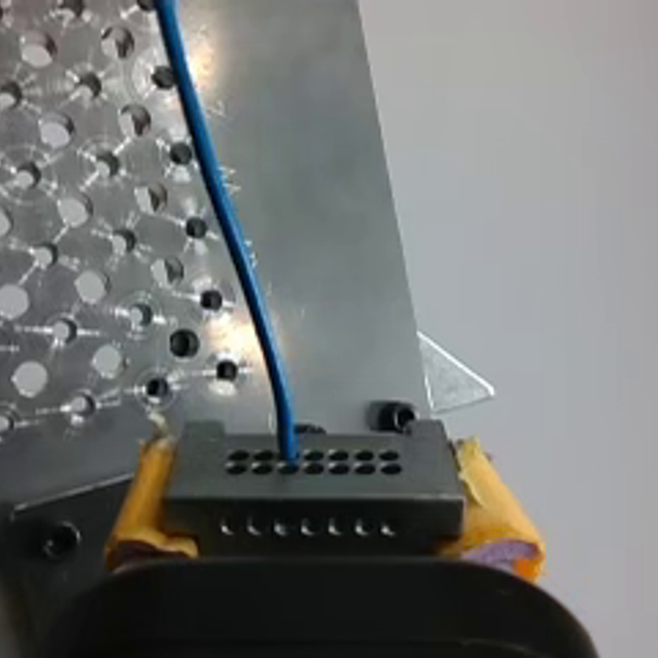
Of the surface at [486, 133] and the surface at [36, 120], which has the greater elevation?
surface at [36, 120]

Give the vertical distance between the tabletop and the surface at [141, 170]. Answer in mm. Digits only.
35

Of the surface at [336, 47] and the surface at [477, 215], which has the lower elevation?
surface at [477, 215]

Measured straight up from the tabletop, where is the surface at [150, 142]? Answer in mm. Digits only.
35

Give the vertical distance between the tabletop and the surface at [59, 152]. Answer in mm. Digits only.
35

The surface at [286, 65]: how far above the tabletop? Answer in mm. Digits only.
34

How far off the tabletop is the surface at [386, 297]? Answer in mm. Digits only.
36

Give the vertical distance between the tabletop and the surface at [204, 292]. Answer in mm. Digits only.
36

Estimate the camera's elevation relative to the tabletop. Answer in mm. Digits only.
255

